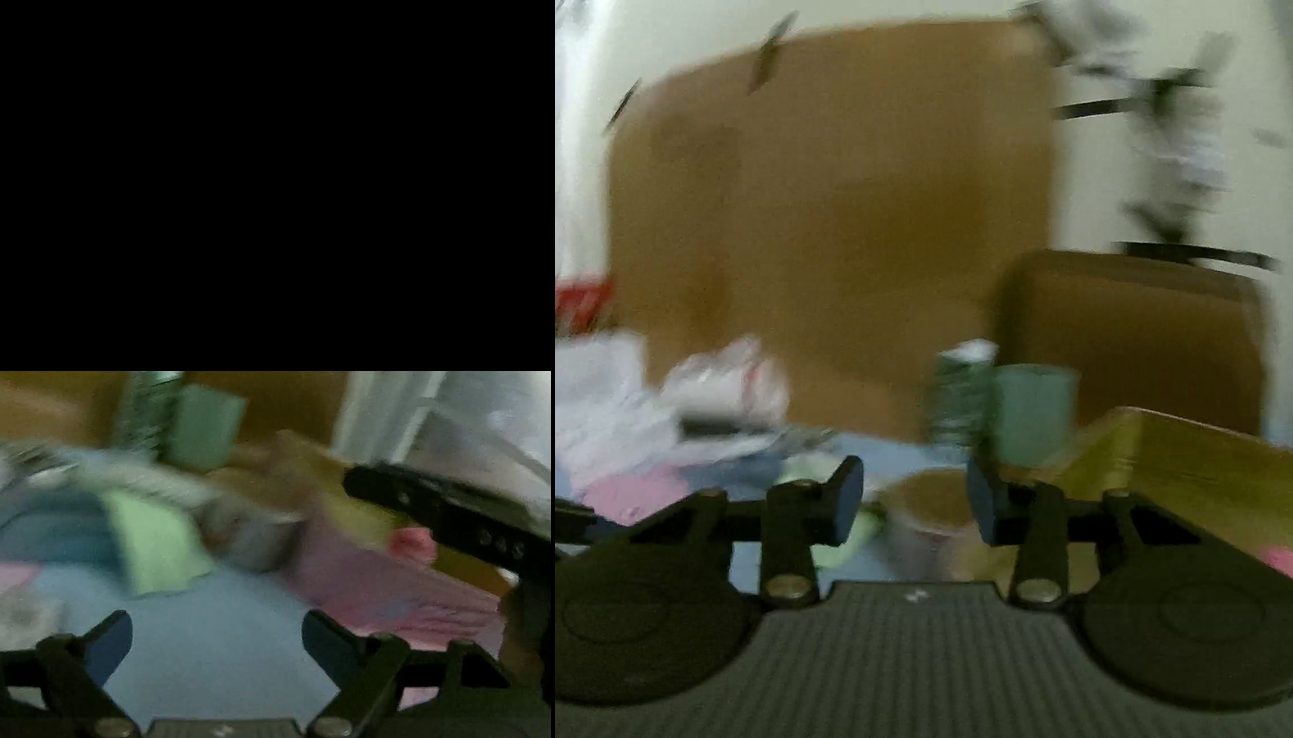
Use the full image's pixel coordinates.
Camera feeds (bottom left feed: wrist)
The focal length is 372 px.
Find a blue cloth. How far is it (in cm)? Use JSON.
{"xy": [54, 531], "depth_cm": 21.5}
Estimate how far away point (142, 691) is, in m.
0.165
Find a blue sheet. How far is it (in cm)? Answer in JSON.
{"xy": [214, 676], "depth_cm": 19.1}
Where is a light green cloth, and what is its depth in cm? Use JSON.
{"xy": [154, 542], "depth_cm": 23.5}
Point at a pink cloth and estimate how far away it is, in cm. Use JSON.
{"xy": [387, 592], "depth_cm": 26.4}
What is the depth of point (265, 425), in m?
0.567
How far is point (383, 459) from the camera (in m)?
0.745
